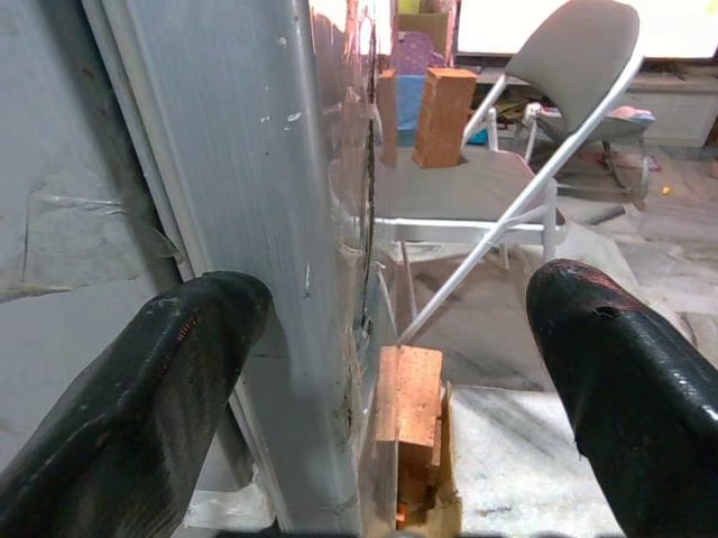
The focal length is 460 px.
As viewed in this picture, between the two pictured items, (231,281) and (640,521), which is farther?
(231,281)

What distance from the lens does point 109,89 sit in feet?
0.274

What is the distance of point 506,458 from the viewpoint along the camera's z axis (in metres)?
0.910

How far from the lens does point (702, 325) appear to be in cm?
118.0

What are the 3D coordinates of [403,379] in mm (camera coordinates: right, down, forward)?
(78, 206, 838)

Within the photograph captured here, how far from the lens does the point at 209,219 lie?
0.094 meters

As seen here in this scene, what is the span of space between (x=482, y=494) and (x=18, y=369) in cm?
90.1

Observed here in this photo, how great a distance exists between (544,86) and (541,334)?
92.9cm

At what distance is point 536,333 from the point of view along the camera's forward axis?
9.7 centimetres

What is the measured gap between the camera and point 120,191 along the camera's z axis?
9.5cm

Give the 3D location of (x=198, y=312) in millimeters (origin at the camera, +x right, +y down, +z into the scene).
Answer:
(-27, 7, 75)

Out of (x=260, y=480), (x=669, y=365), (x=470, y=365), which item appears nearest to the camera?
(x=669, y=365)

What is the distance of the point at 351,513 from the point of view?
0.570ft

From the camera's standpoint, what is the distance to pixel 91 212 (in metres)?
0.095

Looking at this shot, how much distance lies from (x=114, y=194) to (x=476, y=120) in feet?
3.680

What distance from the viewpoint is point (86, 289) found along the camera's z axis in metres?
0.104

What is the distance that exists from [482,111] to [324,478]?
1.093 metres

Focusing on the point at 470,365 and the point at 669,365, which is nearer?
the point at 669,365

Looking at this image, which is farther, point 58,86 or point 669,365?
point 58,86

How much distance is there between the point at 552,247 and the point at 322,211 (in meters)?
0.858

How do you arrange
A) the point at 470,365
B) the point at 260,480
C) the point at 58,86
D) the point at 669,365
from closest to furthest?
the point at 669,365 → the point at 58,86 → the point at 260,480 → the point at 470,365

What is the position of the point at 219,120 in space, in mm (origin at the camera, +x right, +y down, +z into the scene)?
(-26, -27, 83)

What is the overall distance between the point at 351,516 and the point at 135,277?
0.128m
